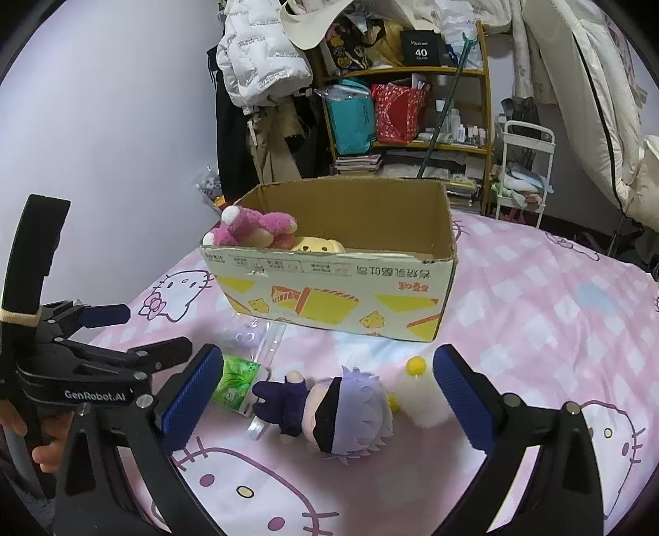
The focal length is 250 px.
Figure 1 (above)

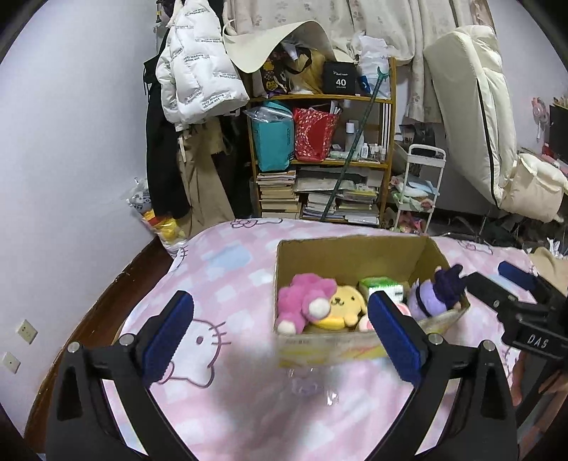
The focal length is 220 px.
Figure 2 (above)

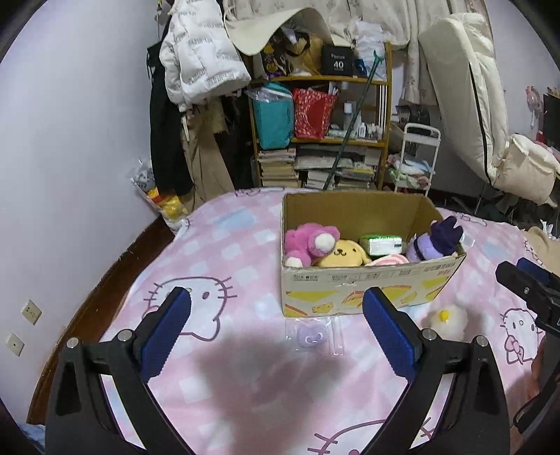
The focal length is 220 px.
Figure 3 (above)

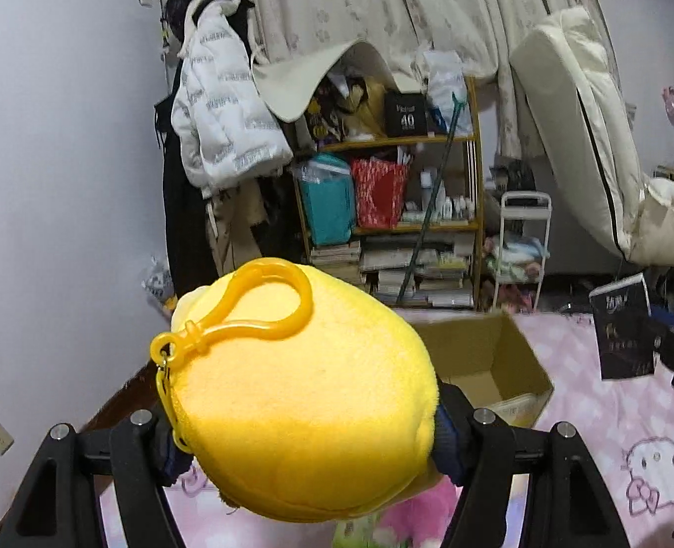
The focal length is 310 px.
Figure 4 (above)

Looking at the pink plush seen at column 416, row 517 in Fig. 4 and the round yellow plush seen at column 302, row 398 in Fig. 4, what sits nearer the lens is the round yellow plush.
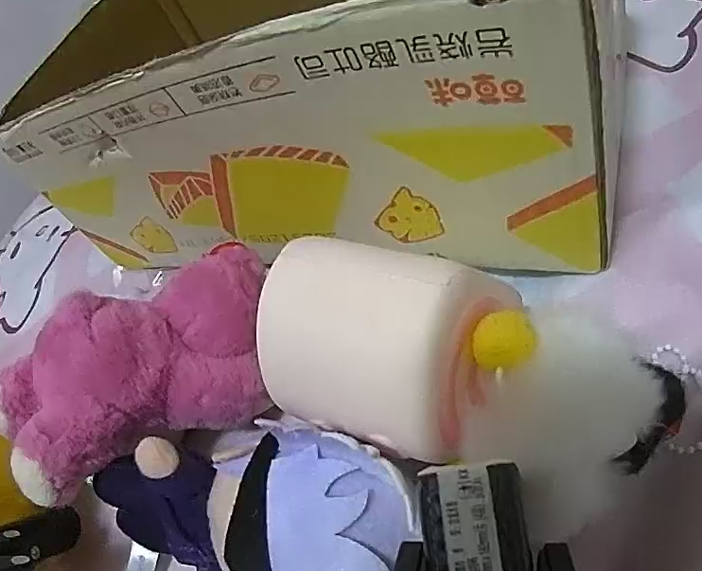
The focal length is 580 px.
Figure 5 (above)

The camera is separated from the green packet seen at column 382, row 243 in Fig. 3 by 29.0 cm.
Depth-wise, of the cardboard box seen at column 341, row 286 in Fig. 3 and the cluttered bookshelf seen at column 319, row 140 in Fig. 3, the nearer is the cardboard box.
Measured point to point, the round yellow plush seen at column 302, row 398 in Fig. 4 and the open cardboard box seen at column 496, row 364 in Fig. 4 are 41.0 cm apart.
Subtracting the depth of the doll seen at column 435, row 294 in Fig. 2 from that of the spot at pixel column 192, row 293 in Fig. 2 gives 16.1 cm.
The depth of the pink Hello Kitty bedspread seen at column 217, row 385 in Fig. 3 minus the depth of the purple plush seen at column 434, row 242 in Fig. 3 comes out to -3.2 cm.
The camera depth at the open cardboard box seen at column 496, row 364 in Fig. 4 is 39.0 cm.
